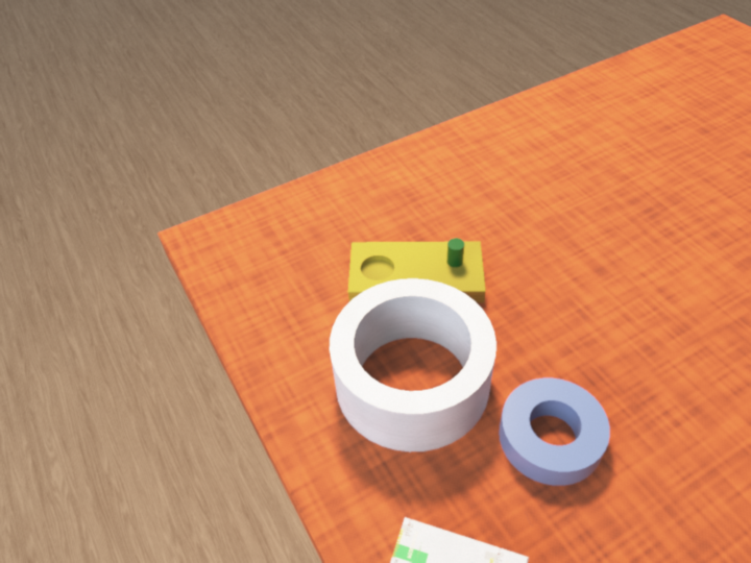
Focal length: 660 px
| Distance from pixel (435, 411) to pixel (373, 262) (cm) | 17.0 centimeters |
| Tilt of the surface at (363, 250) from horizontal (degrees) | 0 degrees |
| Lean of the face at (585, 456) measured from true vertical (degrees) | 90 degrees |
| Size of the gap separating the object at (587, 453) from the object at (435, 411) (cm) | 1.3 centimeters |
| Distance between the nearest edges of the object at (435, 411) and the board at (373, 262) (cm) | 1.8 centimeters |
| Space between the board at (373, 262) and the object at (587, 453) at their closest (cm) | 8.5 centimeters |
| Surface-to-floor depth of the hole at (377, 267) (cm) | 0.6 centimeters |
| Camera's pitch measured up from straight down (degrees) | 42 degrees |
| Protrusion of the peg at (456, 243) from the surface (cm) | 2.0 centimeters |
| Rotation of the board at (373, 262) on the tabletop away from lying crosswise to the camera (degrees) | 2 degrees |
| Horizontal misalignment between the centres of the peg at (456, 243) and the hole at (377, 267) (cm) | 6.1 centimeters |
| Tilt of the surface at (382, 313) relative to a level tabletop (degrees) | 90 degrees |
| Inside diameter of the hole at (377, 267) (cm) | 2.7 centimeters |
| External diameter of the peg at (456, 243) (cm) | 1.3 centimeters |
